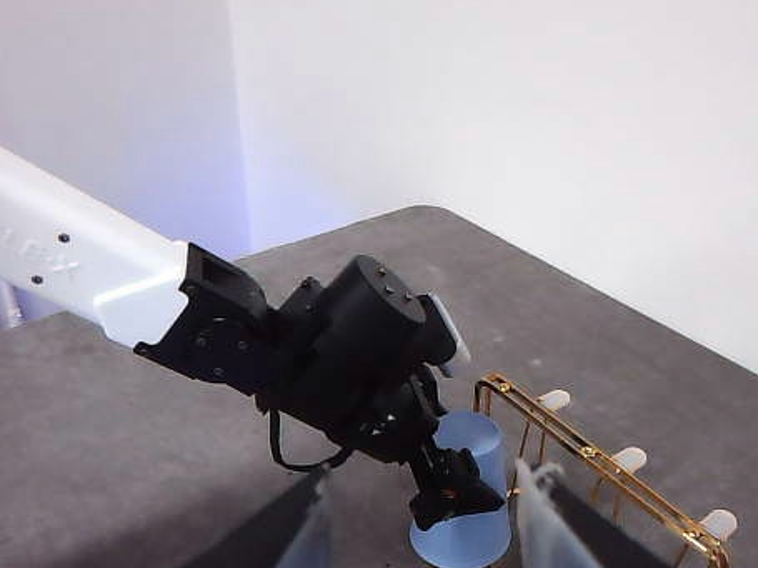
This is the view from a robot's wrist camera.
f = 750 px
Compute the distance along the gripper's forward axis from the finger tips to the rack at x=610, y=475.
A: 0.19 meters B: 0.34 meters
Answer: B
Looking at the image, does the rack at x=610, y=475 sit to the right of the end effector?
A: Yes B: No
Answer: A
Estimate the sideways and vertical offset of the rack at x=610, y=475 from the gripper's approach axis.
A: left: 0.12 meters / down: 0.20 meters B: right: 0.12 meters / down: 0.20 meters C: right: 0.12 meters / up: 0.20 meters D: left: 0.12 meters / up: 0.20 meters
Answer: B
